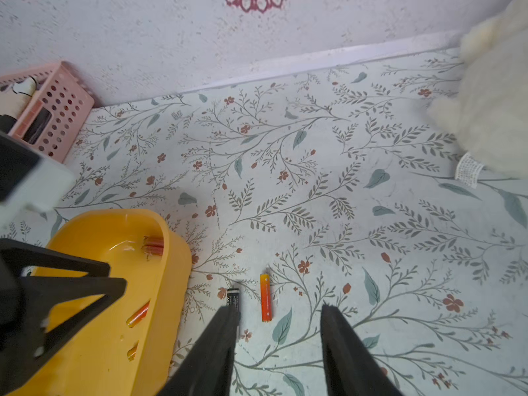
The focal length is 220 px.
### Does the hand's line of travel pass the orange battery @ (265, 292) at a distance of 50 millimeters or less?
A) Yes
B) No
B) No

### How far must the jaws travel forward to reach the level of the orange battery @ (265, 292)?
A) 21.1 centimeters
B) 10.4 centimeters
B) 10.4 centimeters

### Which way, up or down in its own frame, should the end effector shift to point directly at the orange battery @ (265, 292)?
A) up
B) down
B) down

